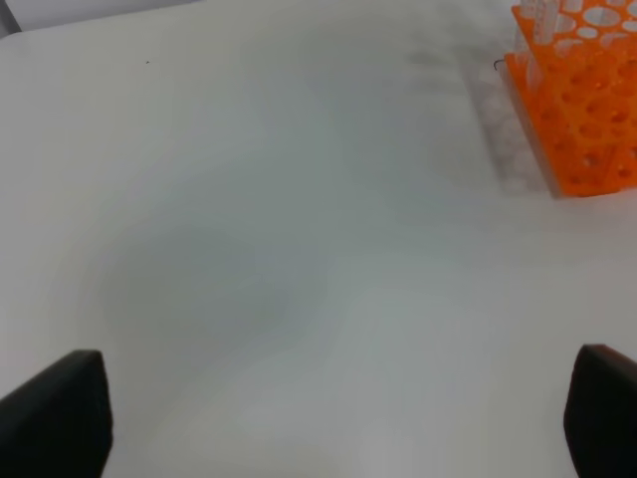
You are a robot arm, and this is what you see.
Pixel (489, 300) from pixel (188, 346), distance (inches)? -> About 7.0 inches
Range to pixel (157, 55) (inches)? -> About 21.3 inches
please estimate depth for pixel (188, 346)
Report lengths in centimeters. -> About 35.7 centimeters
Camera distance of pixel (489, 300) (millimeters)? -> About 357 millimeters
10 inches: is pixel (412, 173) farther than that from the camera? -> Yes
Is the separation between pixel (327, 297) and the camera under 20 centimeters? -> No
